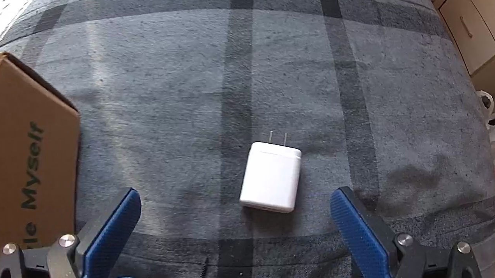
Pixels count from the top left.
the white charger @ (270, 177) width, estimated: 43 mm
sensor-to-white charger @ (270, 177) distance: 178 mm
